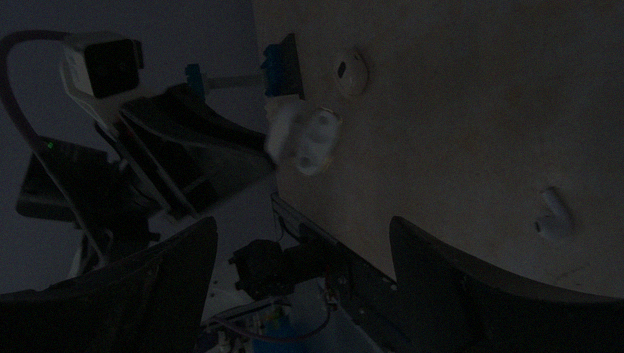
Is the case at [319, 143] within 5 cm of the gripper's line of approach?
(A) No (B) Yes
B
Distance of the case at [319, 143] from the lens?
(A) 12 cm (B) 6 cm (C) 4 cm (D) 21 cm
D
